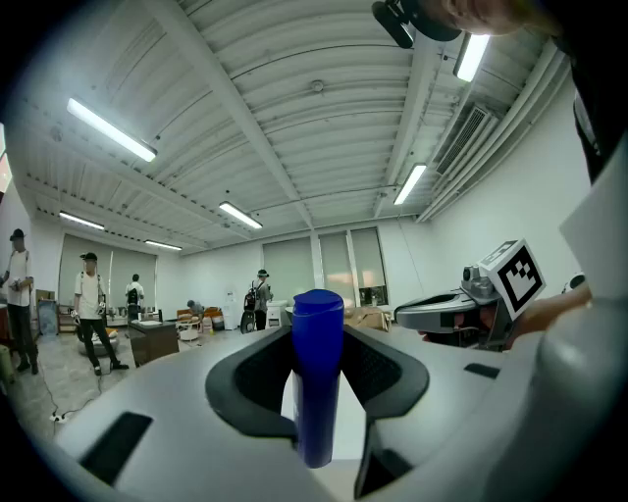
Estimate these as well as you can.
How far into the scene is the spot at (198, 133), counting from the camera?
1.15 m

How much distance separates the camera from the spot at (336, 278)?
3.87 m

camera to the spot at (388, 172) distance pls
2.16 m

